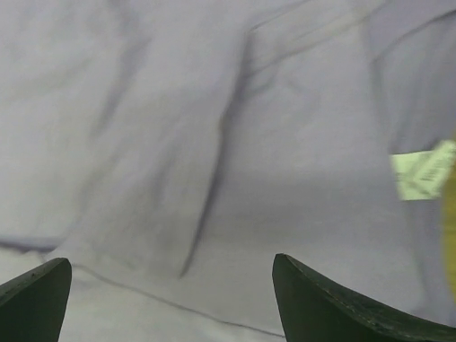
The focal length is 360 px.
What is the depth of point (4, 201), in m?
0.24
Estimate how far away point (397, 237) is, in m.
0.19
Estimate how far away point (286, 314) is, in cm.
13.2
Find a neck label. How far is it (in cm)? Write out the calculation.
Pixel: (424, 171)
Endpoints: (424, 151), (437, 198)
Apparent span = √((437 − 424)² + (198 − 151)²) = 49 px
Physical span ≈ 2.6 cm
Depth = focal length × physical span / apparent span = 360 × 2.6 / 49 = 19.1 cm
